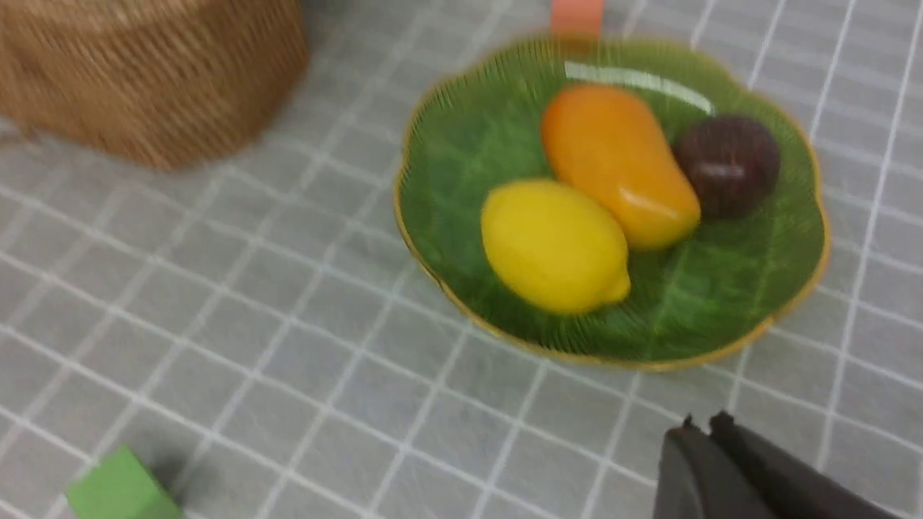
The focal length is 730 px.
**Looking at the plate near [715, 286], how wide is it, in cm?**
approximately 23.7 cm

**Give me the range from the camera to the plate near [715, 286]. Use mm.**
approximately 424 mm

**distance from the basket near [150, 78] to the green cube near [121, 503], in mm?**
approximately 244 mm

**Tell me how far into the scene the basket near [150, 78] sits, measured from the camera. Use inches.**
approximately 17.0 in

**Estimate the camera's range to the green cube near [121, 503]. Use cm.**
approximately 33.9 cm

